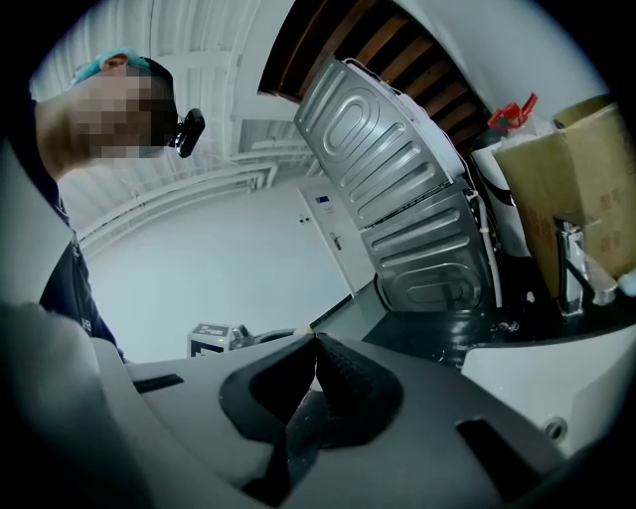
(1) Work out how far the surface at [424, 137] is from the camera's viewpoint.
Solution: 37 centimeters
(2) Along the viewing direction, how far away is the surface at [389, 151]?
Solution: 48 centimeters
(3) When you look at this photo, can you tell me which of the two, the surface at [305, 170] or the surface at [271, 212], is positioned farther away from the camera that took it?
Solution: the surface at [305, 170]
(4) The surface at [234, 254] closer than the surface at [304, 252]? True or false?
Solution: true
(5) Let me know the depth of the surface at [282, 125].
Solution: 157 centimeters
